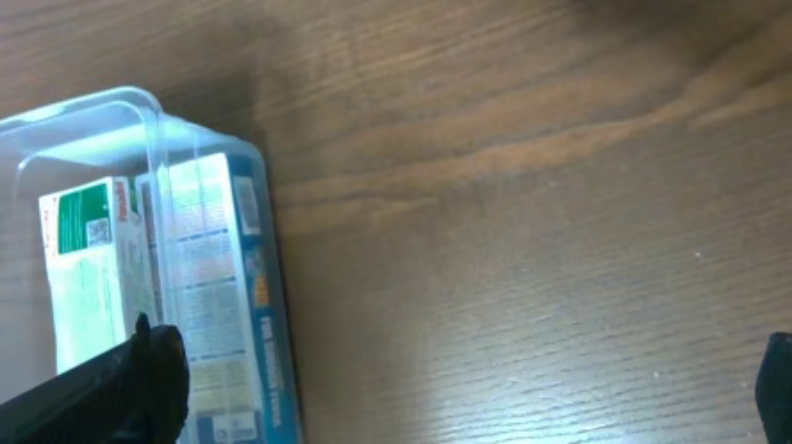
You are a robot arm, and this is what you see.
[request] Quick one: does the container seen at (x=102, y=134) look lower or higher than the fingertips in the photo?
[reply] higher
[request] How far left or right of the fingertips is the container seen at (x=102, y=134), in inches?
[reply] 8 in left
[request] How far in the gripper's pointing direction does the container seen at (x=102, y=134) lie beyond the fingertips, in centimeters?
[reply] about 20 cm
